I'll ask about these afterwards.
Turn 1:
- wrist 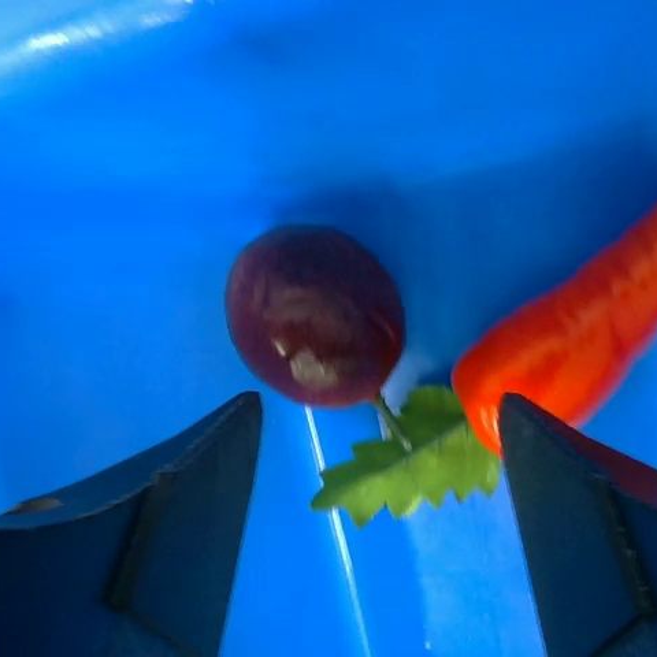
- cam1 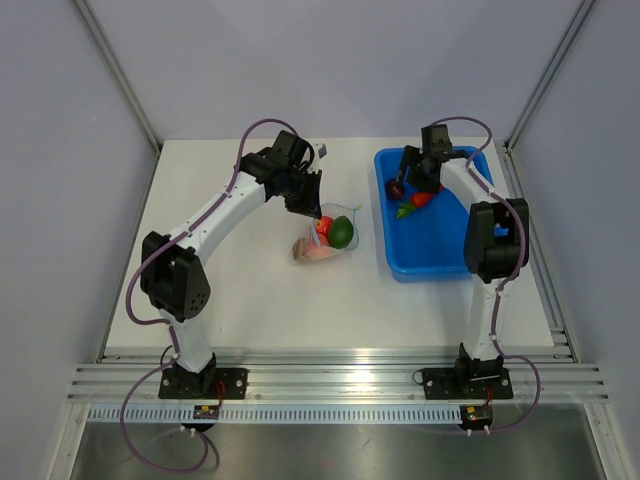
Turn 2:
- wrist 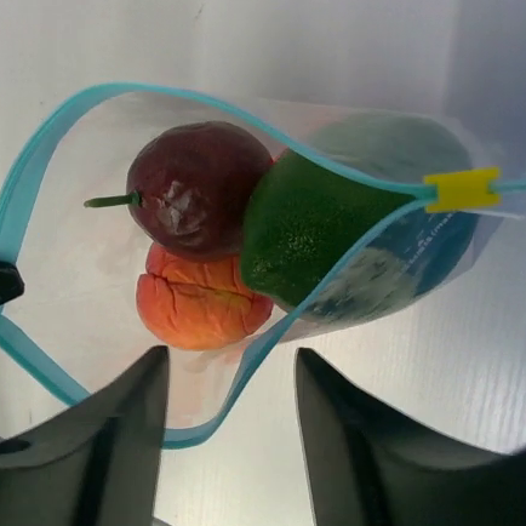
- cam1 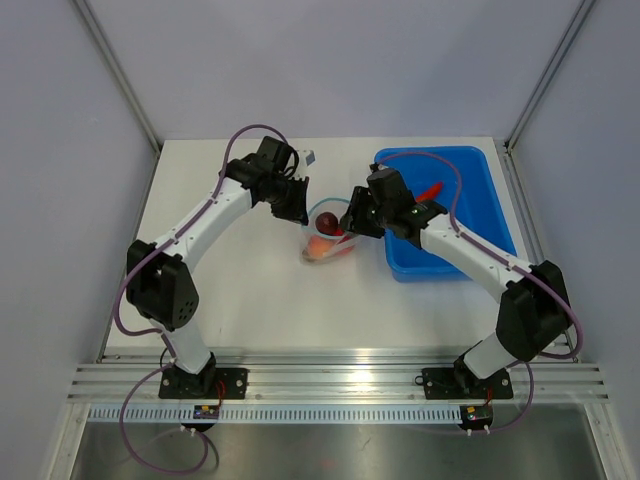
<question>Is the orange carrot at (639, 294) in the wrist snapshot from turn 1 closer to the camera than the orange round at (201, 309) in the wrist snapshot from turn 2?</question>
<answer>yes</answer>
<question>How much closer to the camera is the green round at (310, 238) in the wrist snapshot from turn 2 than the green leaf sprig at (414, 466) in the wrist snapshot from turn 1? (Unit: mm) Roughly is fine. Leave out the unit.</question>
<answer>36</answer>
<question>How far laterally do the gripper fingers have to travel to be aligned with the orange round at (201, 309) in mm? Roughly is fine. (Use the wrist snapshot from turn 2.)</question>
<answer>14 left</answer>
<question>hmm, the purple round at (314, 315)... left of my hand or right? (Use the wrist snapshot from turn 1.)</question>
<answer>left</answer>
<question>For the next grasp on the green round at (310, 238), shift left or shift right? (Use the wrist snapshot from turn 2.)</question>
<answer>right</answer>
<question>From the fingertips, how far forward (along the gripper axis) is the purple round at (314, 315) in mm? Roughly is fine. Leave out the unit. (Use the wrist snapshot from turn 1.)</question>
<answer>28</answer>
